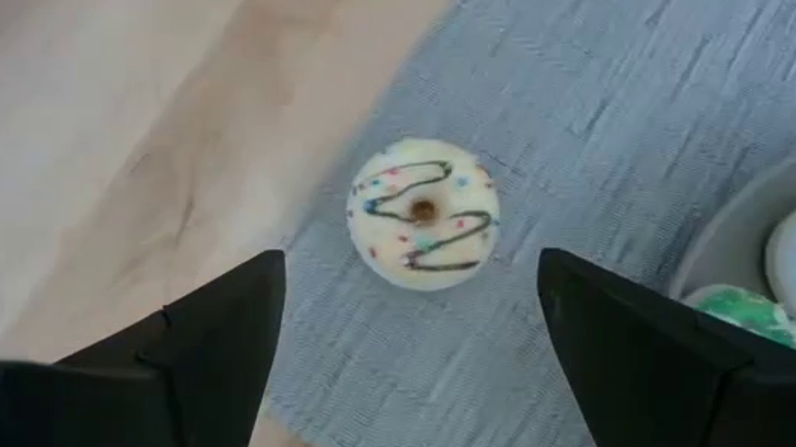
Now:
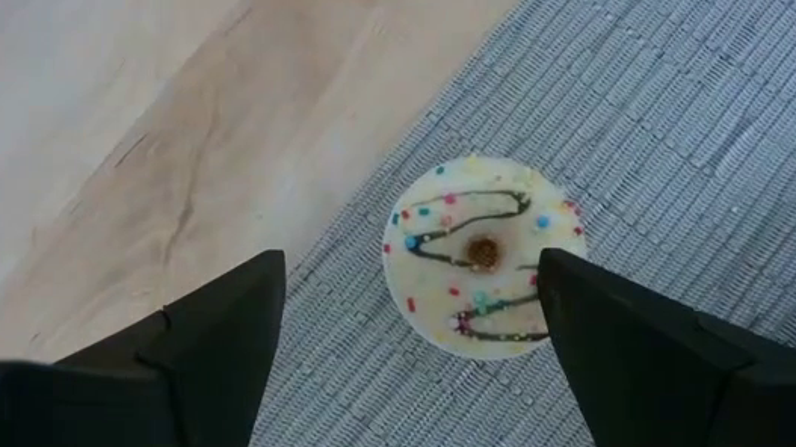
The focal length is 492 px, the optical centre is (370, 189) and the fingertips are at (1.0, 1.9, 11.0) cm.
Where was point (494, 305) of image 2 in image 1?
[434, 245]
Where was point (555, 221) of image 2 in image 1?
[471, 180]
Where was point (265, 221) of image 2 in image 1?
[253, 207]
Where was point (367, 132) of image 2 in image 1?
[326, 130]
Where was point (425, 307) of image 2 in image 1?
[383, 252]
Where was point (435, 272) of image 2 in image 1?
[388, 226]
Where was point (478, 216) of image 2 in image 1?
[415, 183]
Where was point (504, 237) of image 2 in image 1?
[437, 197]
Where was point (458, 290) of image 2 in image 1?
[406, 237]
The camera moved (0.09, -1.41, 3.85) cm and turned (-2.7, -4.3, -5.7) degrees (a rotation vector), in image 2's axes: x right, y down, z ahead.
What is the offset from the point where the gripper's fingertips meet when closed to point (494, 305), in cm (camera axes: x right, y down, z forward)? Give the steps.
In image 1: (434, 245)
Lens distortion: small
Corrected for the turn = (434, 245) rotated by (2.7, 4.3, 5.7) degrees = (467, 230)
Disparity in y = 230 - 305 = -75 px
Pixels from centre = 230 - 189 = 41 px
Depth = (focal length * move down - pixels from centre * move ahead) / disparity = (492 * (-1.41) - 41 * 3.85) / (-75) = (-693.72 - 157.85) / (-75) = -851.57 / (-75) = 11.4 cm
Right of the camera = (x - centre x) * depth / focal length = (494 - 370) * 11.4 / 492 = 2.9 cm
Down from the camera = (y - centre y) * depth / focal length = (305 - 189) * 11.4 / 492 = 2.7 cm
Offset = (right, down, depth) - fingertips = (2.9, 2.7, 11.4) - (1.0, 1.9, 11.0) = (1.9, 0.8, 0.4) cm
Between the fingers? yes
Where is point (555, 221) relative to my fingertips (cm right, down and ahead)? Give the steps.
In image 1: (471, 180)
Lens distortion: small
Corrected for the turn = (471, 180) rotated by (2.7, 4.3, 5.7) degrees = (512, 169)
Disparity in y = 169 - 221 = -52 px
Pixels from centre = 169 - 189 = -20 px
Depth = (focal length * move down - pixels from centre * move ahead) / disparity = (492 * (-1.41) - (-20) * 3.85) / (-52) = (-693.72 - (-77)) / (-52) = -616.72 / (-52) = 11.9 cm
Right of the camera = (x - centre x) * depth / focal length = (555 - 370) * 11.9 / 492 = 4.5 cm
Down from the camera = (y - centre y) * depth / focal length = (221 - 189) * 11.9 / 492 = 0.8 cm
Offset = (right, down, depth) - fingertips = (4.5, 0.8, 11.9) - (1.0, 1.9, 11.0) = (3.5, -1.1, 0.9) cm
Between the fingers? maybe
